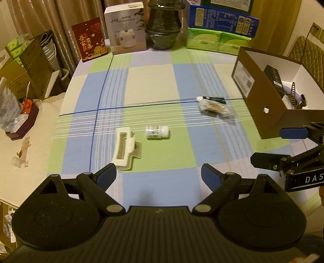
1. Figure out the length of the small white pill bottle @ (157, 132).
0.049 m
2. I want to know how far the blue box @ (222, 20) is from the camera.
0.409 m
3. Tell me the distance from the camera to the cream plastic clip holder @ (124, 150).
0.294 m
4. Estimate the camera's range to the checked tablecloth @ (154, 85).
0.420 m
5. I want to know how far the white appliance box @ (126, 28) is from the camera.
0.434 m
